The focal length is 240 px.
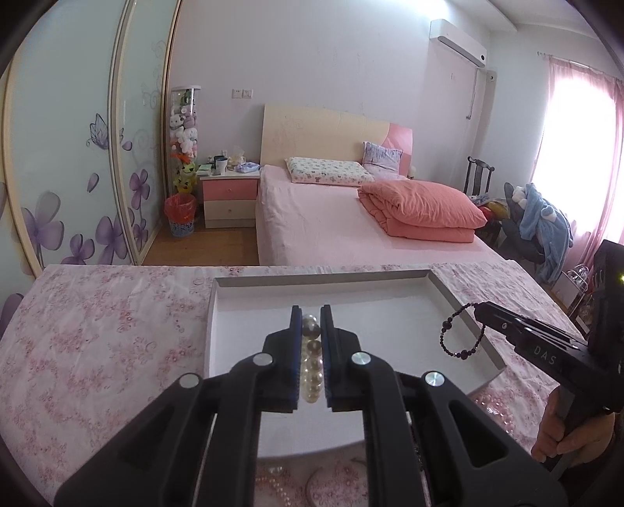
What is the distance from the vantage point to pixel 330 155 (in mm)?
2039

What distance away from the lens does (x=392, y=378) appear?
0.218 feet

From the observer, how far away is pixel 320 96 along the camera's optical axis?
5.866 ft

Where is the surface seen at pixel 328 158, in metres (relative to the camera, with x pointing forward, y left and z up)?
(2.043, -0.155, 0.871)

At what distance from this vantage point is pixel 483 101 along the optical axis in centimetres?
201.8

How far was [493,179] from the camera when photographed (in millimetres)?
2158

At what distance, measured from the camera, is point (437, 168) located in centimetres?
245.3

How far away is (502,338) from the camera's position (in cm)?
27.9

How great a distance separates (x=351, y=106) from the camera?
1.89 meters

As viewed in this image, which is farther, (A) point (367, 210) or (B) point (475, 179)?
(B) point (475, 179)

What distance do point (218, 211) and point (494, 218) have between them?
250.7 cm

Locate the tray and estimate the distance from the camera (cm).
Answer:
(416, 312), 31.7 cm

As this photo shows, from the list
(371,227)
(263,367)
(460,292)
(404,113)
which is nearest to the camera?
(263,367)

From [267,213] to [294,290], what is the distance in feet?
3.48

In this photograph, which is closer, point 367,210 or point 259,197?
point 367,210

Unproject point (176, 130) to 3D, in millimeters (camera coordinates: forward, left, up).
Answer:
(1478, 1048, 967)

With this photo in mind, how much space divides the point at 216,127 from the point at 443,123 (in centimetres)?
239.8

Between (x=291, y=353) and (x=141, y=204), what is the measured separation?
1.79m

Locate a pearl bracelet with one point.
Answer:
(311, 363)
